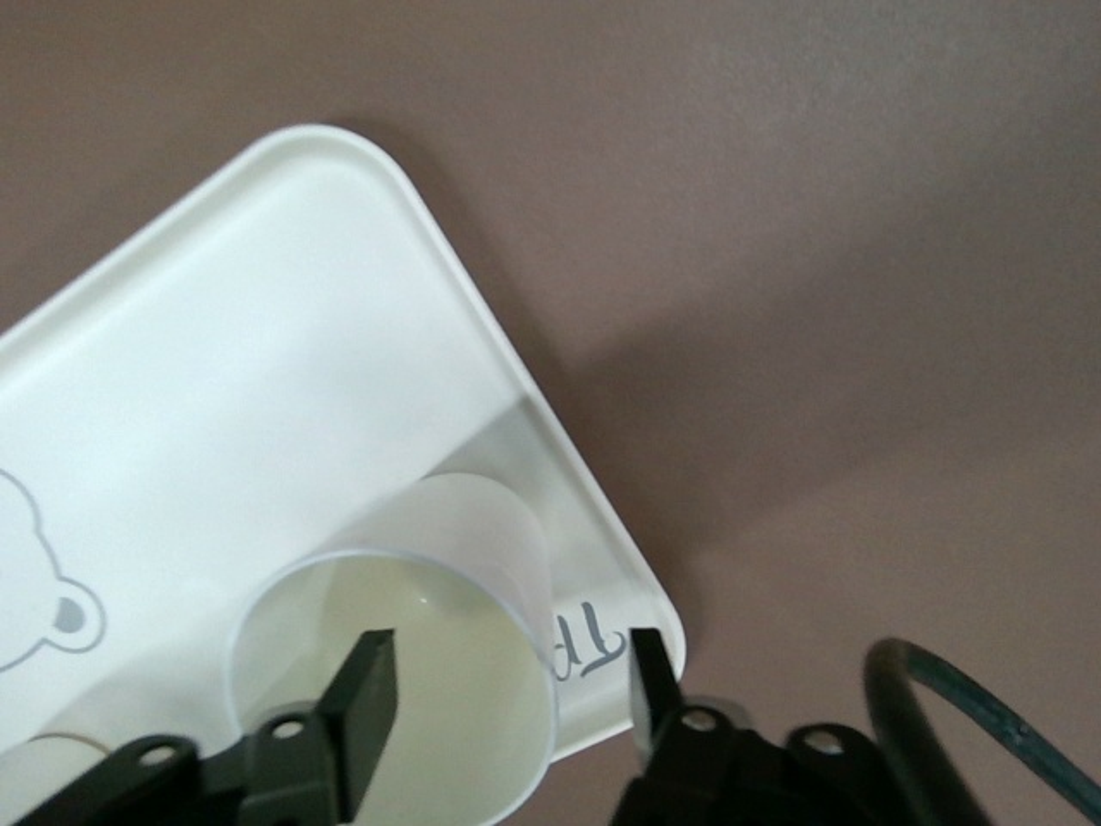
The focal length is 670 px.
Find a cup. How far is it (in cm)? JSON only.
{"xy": [444, 567], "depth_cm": 14.2}
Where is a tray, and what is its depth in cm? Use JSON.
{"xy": [284, 353], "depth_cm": 21.8}
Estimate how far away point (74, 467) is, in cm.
23.6
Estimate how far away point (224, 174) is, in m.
0.20
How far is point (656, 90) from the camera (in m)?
0.19
